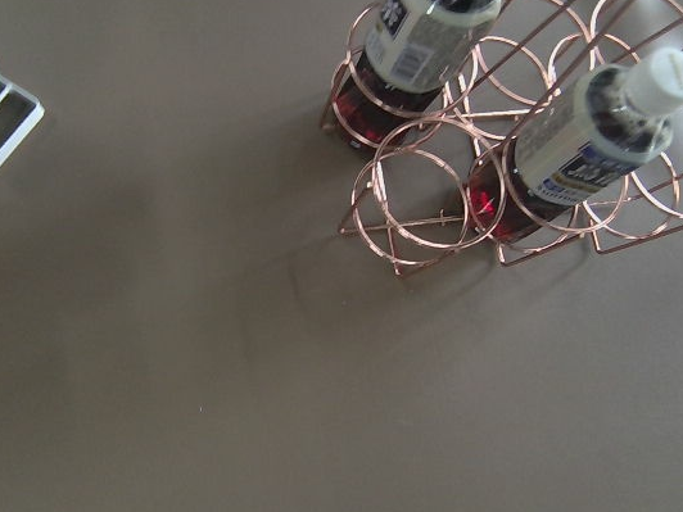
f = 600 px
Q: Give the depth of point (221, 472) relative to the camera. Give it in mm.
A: Looks like 433 mm.
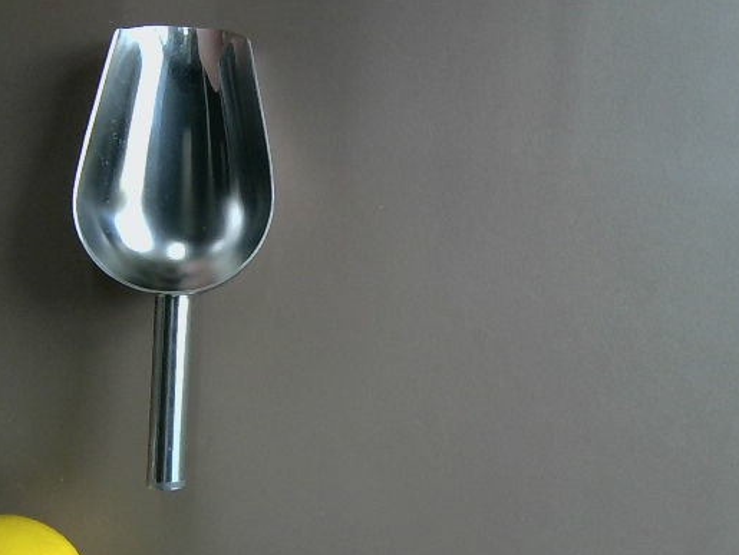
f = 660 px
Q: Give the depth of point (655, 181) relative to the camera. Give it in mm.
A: Looks like 394 mm.
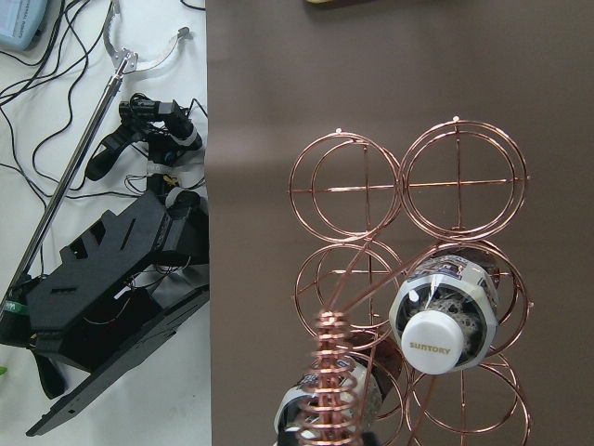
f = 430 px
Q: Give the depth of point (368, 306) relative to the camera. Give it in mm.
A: Looks like 542 mm.
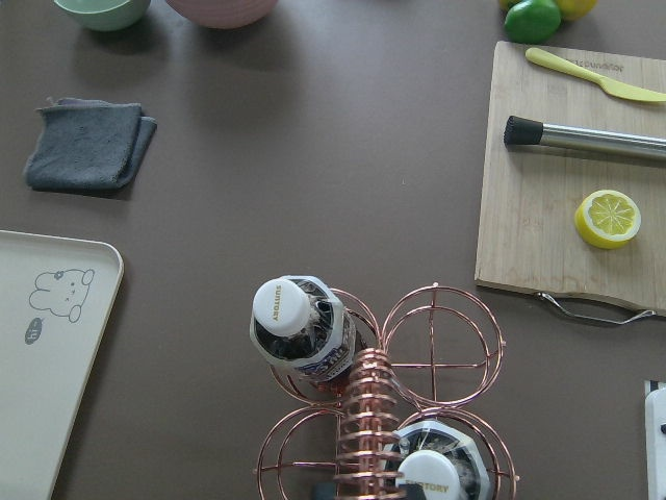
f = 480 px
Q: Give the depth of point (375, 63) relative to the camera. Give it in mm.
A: Looks like 628 mm.
